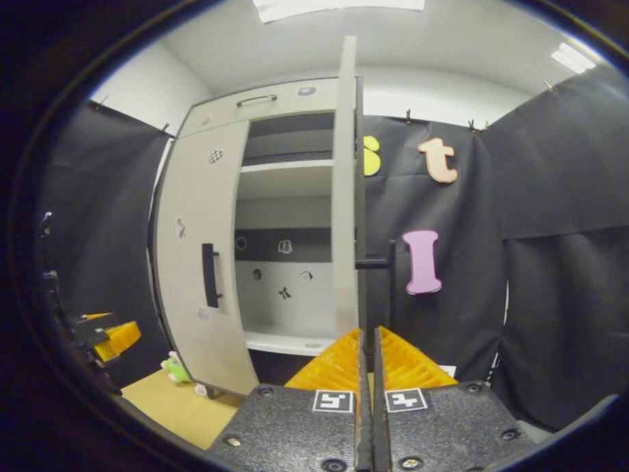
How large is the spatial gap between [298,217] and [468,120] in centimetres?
103.8

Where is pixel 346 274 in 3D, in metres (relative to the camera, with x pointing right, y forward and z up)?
(0.019, 0.130, -0.027)

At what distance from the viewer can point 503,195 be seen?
2.184 ft

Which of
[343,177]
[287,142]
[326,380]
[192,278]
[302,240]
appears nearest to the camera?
[326,380]

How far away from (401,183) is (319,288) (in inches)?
22.57

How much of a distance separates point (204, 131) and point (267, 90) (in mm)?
187

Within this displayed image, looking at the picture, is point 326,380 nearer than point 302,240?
Yes

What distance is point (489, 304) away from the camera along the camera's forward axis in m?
0.672

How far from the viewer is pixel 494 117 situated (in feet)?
2.390

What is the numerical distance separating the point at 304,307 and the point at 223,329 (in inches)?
12.46

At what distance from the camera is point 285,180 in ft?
1.605

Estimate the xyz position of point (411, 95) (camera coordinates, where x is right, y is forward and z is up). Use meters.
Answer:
(0.459, 0.867, 0.869)

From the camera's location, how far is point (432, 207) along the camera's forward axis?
2.600ft

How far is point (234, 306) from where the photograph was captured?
38.4 cm

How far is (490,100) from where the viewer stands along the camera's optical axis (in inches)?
29.28

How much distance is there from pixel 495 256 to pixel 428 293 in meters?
0.351

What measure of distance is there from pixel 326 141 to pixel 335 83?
0.184 metres

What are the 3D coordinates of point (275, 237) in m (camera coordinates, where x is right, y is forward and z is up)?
(-0.123, 0.682, -0.005)

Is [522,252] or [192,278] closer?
[192,278]

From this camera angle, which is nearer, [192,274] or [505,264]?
[192,274]

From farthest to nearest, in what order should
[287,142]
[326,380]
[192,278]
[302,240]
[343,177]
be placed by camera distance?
1. [302,240]
2. [287,142]
3. [192,278]
4. [343,177]
5. [326,380]

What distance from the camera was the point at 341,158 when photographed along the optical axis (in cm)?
13.9

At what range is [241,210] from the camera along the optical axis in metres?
0.703
